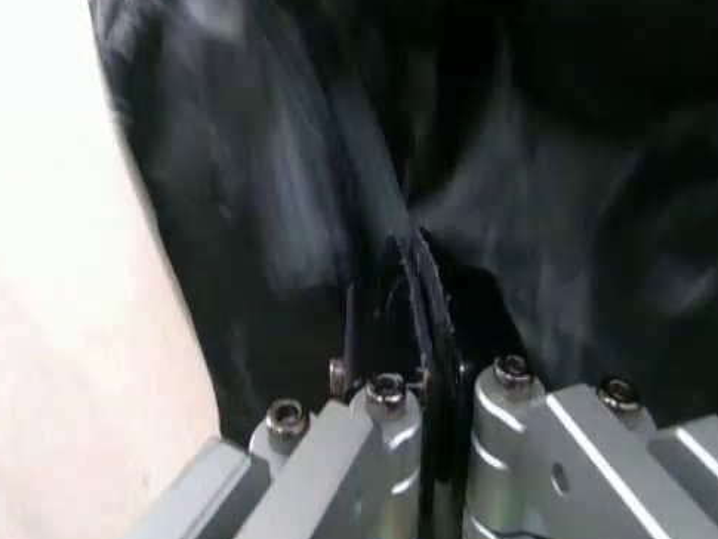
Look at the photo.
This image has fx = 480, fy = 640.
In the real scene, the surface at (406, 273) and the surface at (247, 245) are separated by 10.5 cm, point to point.
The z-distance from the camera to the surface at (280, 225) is 19.3 cm.
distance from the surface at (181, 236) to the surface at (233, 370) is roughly 5.7 cm
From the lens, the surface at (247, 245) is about 20.8 cm away.
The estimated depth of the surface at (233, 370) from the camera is 24.3 cm.
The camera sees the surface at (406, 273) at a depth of 12.3 cm.
